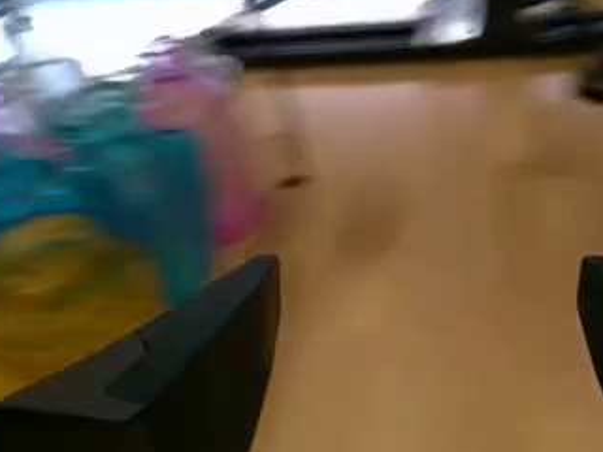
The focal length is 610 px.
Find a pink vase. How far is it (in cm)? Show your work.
Location: (183, 93)
Endpoints: (154, 51), (260, 223)
Size in pixels = sqrt((260 - 154)^2 + (223 - 51)^2) = 202 px
Real size: about 12.2 cm
Distance = focal length * real size / size in pixels = 610 * 12.2 / 202 = 36.8 cm
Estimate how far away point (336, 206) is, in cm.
47.5
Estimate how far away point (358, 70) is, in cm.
65.3
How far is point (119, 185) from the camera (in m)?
0.28
